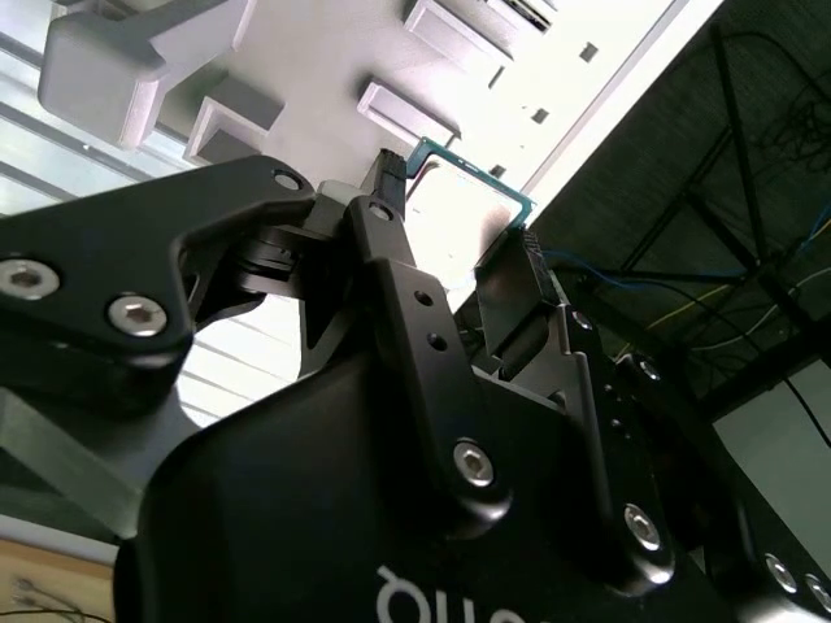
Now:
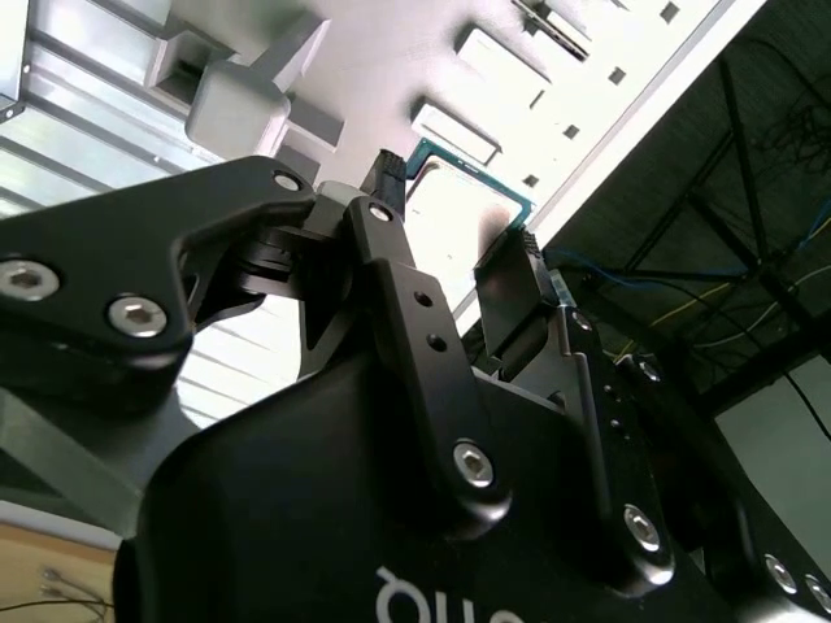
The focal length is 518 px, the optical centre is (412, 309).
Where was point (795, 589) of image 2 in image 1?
on the gripper
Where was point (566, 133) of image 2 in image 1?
[535, 117]
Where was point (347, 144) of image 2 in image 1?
[288, 129]
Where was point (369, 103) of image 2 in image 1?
[311, 82]
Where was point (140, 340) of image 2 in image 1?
on the gripper
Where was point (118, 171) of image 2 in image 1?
[43, 160]
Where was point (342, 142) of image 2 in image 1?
[279, 126]
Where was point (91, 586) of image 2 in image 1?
[67, 595]
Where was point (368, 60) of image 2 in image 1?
[307, 33]
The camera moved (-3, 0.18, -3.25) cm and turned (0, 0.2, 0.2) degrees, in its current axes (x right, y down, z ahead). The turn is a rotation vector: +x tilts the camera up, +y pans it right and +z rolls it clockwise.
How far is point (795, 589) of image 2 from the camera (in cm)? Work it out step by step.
Same point in image 1: it moves with the camera, so can't triangulate
Depth by eye ~ 8.7 cm
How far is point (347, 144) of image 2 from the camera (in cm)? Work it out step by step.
Same point in image 1: (288, 129)
Lens distortion: small
With the camera's turn undone = (288, 129) rotated by (0, -0.2, -0.2) degrees = (285, 129)
Disparity in x = 285 - 347 = -62 px
Pixels from centre = 285 - 412 = -127 px
Depth = (focal length * move right - pixels from centre * move ahead) / disparity = (518 * (-3) - (-127) * (-3.25)) / (-62) = (-1554 - 412.75) / (-62) = -1966.75 / (-62) = 31.7 cm
